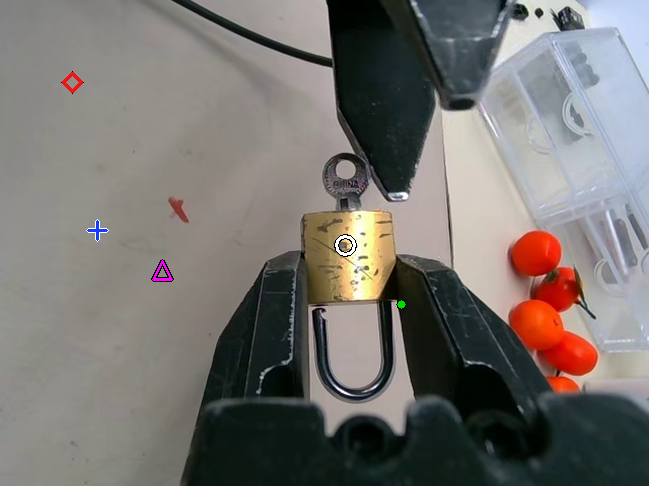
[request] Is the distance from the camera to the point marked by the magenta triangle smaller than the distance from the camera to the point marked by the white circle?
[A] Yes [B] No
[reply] [B]
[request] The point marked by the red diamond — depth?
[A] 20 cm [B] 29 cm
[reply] [A]
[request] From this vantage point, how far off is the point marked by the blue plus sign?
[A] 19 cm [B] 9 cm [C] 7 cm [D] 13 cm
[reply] [A]
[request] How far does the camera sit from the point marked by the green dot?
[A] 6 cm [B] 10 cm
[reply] [B]
